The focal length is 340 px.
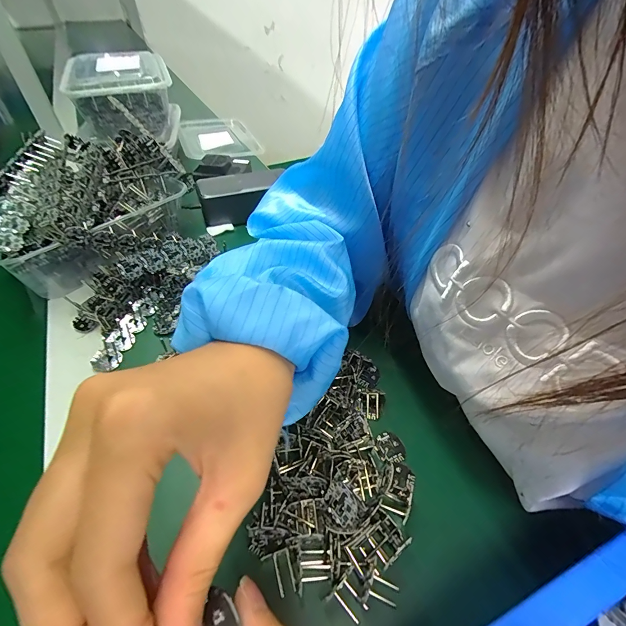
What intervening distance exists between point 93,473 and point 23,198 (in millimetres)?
375

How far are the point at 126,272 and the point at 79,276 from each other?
86mm

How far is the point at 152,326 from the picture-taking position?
33.8 centimetres

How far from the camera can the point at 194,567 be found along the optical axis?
108 millimetres

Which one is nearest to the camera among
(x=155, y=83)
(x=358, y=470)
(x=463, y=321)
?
(x=463, y=321)

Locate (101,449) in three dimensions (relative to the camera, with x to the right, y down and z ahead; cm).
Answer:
(-5.7, 3.7, 9.1)

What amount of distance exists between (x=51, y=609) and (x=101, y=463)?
0.040 m

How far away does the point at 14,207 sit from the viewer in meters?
0.328

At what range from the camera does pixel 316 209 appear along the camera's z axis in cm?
27.6

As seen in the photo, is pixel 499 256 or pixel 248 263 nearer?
pixel 499 256

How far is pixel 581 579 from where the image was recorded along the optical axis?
5.89 inches

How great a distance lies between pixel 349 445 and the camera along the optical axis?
0.257 meters

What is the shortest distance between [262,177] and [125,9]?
2328 millimetres

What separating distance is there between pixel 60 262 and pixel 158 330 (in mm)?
151

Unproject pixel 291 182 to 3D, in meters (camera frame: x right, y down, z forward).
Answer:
(-0.019, -0.117, 0.301)

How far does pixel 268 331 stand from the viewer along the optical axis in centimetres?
14.8

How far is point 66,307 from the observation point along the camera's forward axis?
0.360 metres

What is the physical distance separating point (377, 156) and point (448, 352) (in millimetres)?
139

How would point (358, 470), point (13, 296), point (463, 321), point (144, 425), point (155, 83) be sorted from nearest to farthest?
1. point (144, 425)
2. point (463, 321)
3. point (358, 470)
4. point (13, 296)
5. point (155, 83)

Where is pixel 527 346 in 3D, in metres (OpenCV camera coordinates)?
(0.112, 0.017, 0.175)

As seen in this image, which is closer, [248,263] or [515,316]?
[515,316]

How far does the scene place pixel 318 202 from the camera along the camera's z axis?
0.279 metres

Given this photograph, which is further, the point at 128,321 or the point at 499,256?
the point at 128,321
